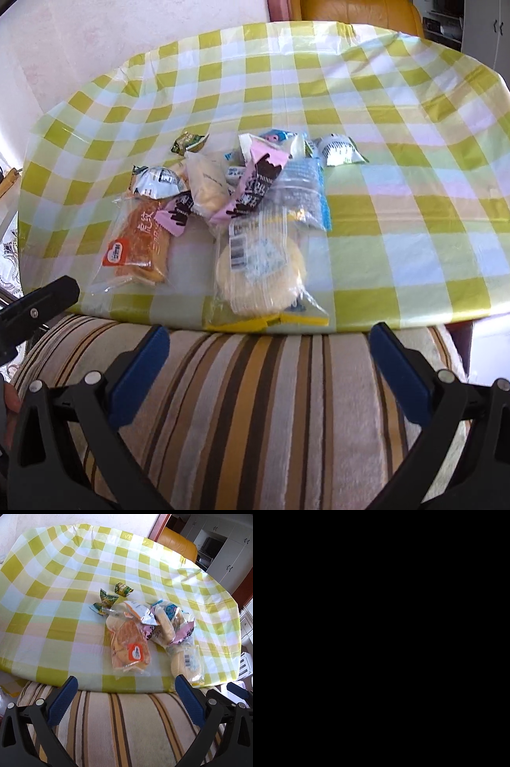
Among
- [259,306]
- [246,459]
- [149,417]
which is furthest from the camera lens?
[259,306]

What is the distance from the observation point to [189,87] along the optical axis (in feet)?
1.483

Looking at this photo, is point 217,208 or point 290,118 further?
point 290,118

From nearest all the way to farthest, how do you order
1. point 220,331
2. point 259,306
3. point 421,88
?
1. point 259,306
2. point 220,331
3. point 421,88

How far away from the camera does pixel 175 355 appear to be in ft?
0.535

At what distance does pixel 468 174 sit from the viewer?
0.231m

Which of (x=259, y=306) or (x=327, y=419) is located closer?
(x=327, y=419)

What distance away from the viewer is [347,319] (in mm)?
180

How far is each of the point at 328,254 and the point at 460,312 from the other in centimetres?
14.3

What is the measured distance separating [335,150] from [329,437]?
10.95 inches

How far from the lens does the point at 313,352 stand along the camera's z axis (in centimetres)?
15.8

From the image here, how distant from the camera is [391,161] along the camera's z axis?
26.7 centimetres

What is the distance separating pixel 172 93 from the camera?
45.2 cm

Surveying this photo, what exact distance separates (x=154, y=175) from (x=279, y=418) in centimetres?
23.0

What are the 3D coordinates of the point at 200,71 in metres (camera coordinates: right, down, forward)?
(-0.138, -0.439, 0.447)

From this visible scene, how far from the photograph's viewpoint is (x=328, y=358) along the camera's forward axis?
150mm

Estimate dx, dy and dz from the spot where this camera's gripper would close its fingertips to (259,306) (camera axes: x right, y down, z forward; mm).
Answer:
(-6, -2, 40)

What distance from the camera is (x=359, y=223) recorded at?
8.87 inches

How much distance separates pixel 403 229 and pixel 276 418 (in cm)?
20.9

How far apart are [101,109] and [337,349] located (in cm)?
65.6

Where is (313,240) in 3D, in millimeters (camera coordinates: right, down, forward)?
(55, -14, 224)

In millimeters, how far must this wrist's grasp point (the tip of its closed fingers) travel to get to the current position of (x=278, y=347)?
50

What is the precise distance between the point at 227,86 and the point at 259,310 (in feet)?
1.633

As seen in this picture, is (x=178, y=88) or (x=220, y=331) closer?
(x=220, y=331)

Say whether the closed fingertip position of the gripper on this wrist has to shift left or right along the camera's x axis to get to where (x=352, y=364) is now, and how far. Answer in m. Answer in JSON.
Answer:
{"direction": "right", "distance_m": 0.055}

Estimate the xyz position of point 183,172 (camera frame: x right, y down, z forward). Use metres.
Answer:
(-0.088, -0.100, 0.275)

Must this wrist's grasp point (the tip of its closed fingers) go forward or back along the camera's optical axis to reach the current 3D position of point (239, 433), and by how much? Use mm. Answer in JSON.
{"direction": "back", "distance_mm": 18}
